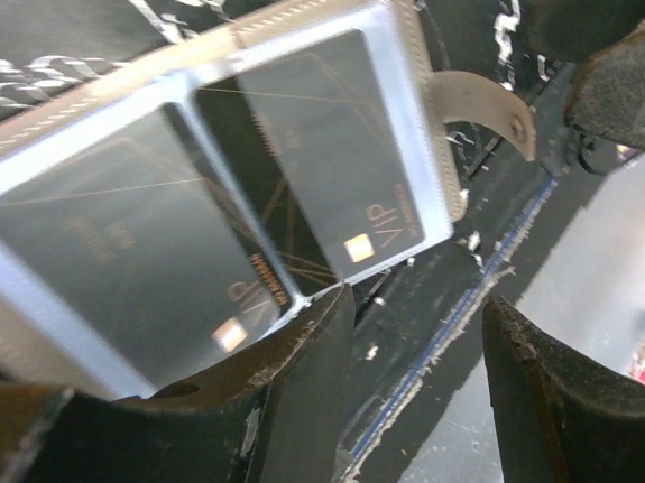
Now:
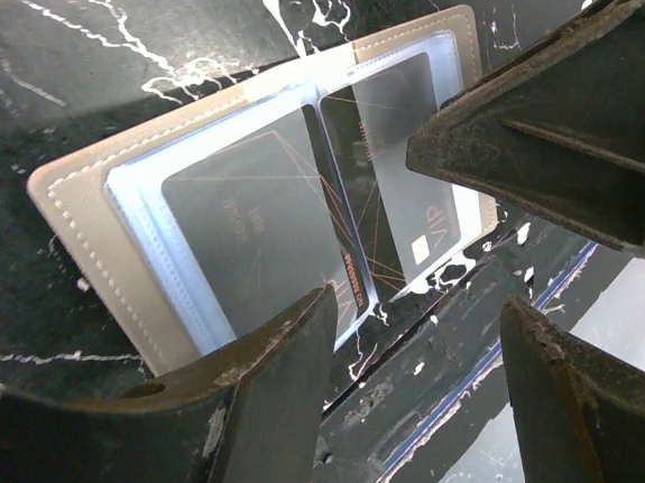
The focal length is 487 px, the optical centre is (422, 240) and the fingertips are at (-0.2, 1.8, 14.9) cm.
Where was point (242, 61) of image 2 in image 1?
[102, 54]
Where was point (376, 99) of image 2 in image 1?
[278, 88]
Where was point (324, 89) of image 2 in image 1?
[200, 80]
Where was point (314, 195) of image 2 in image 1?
[197, 199]
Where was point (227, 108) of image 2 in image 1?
[68, 114]
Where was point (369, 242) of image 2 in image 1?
[281, 238]
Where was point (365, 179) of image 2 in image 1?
[268, 175]
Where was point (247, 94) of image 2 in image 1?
[95, 96]
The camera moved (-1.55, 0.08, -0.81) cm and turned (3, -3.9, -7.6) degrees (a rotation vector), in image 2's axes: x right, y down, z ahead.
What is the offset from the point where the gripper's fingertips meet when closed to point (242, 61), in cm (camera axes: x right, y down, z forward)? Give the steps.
Match in image 1: (102, 54)
Lens distortion: small
Without the rotation = (102, 54) rotated by (-3, 3.9, 7.6) degrees = (177, 53)
Disparity in x = 177 - 242 = -65 px
Pixels from centre = 177 - 422 = -245 px
Depth = (focal length * move right - pixels from centre * move ahead) / disparity = (487 * (-1.55) - (-245) * (-0.81)) / (-65) = (-754.85 - 198.45) / (-65) = -953.3 / (-65) = 14.7 cm
Right of the camera = (x - centre x) * depth / focal length = (242 - 422) * 14.7 / 487 = -5.4 cm
Down from the camera = (y - centre y) * depth / focal length = (61 - 240) * 14.7 / 487 = -5.4 cm
Offset = (right, down, depth) - fingertips = (-5.4, -5.4, 14.7) - (-0.2, 1.8, 14.9) = (-5.2, -7.2, -0.2) cm
Would the fingertips close on that exact spot? no
